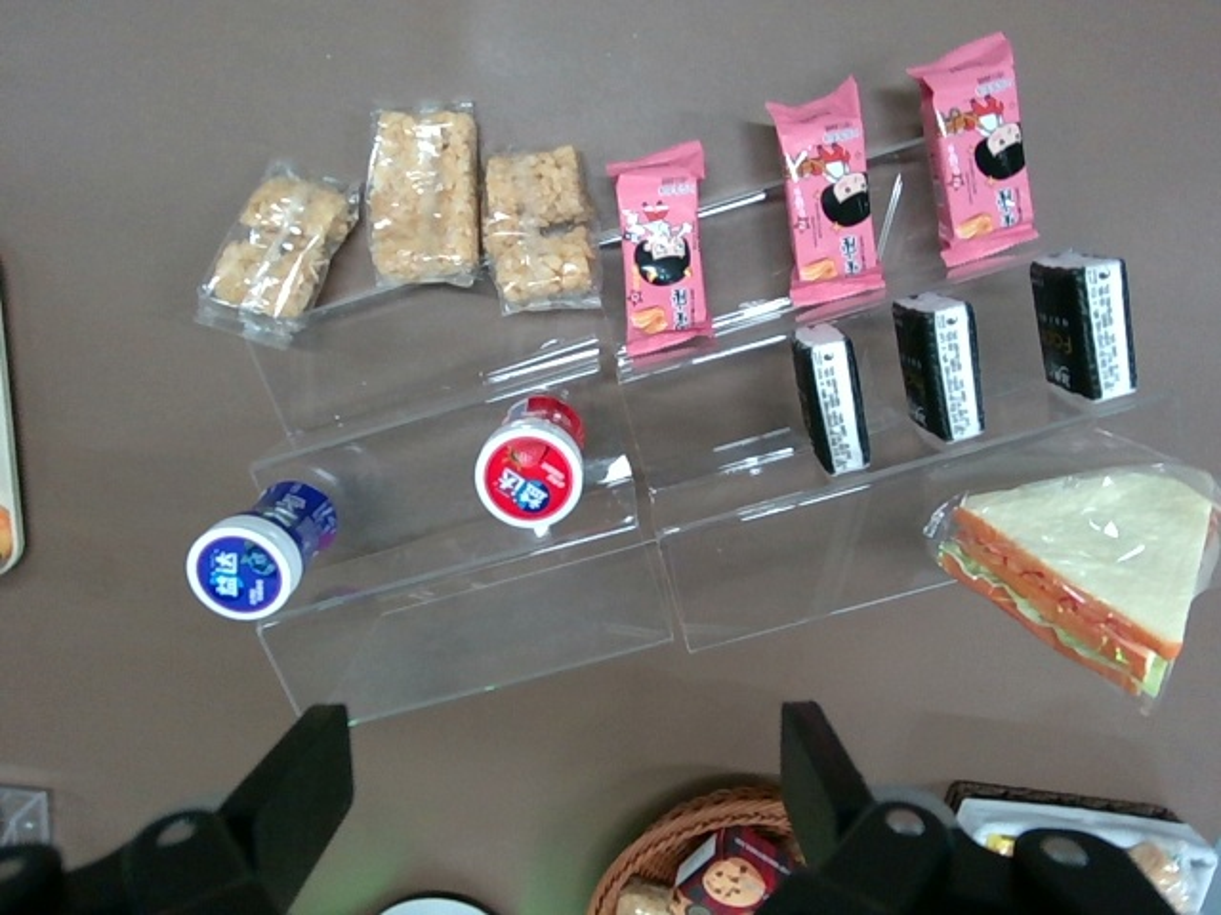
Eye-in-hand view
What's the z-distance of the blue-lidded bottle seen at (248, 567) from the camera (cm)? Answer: approx. 38.7 centimeters
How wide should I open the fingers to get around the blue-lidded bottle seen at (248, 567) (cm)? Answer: approx. 5.1 centimeters
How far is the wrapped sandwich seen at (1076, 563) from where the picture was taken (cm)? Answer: approx. 33.8 centimeters
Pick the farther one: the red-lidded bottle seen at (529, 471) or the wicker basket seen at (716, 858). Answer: the wicker basket
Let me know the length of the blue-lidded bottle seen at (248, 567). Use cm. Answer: approx. 9.4 centimeters
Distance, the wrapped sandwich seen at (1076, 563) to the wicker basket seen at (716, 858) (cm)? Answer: approx. 36.8 centimeters
